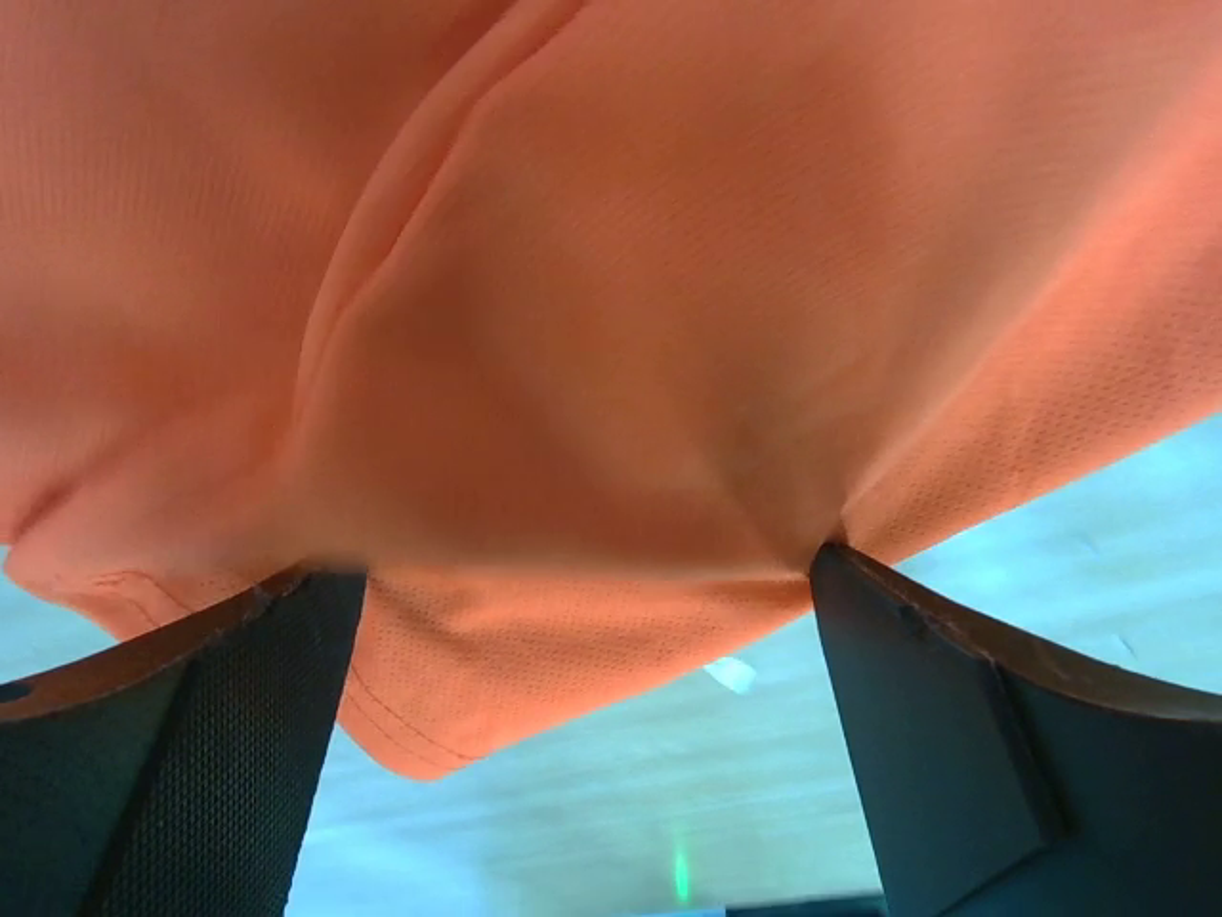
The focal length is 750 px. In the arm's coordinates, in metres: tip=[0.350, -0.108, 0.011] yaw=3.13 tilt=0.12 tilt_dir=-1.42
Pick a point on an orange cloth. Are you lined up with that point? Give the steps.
Orange cloth: at (558, 314)
Spot straight below the gripper: (595, 554)
Error right in the picture: about -0.006 m
Error up in the picture: about 0.057 m
Picture right, in the arm's axes = (cos(yaw), sin(yaw)) = (cos(3.13), sin(3.13)) = (-1.000, 0.012)
Picture up, in the arm's axes = (-sin(yaw), cos(yaw)) = (-0.012, -1.000)
Move = error right * picture right + error up * picture up = -0.006 * (-1.000, 0.012) + 0.057 * (-0.012, -1.000) = (0.005, -0.057) m
Goal = tip + move = (0.350, -0.108) + (0.005, -0.057) = (0.355, -0.165) m
Length of the move = sqrt(0.005^2 + (-0.057)^2) = 0.057 m
Lined up (within 0.02 m)? 0.057 >= 0.02, so no
